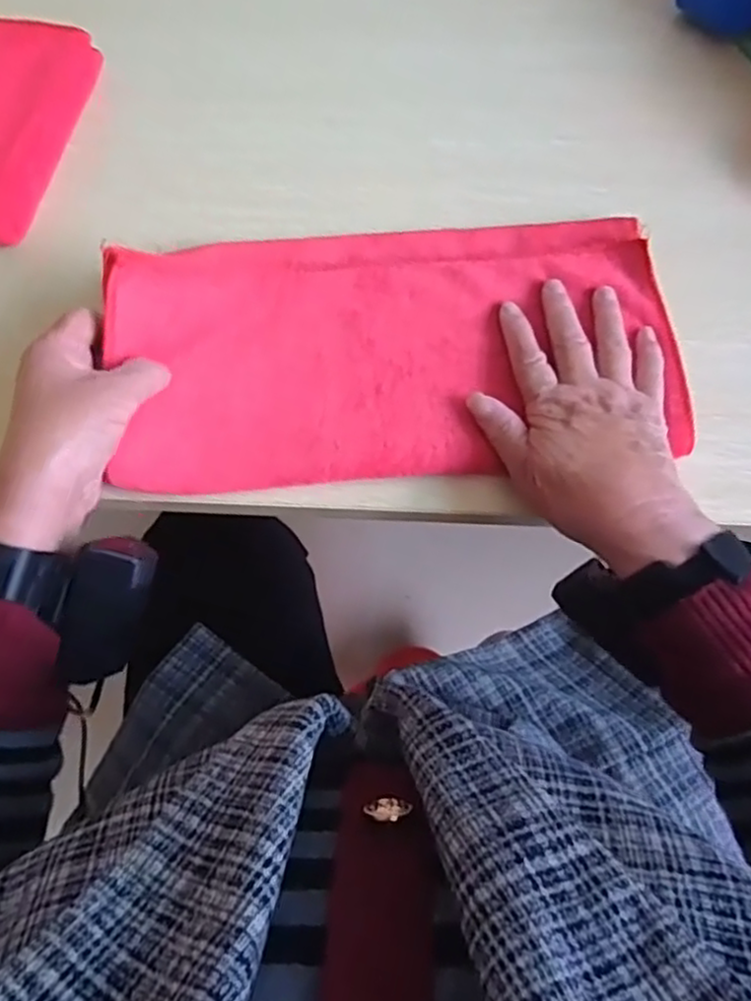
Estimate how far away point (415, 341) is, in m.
0.374
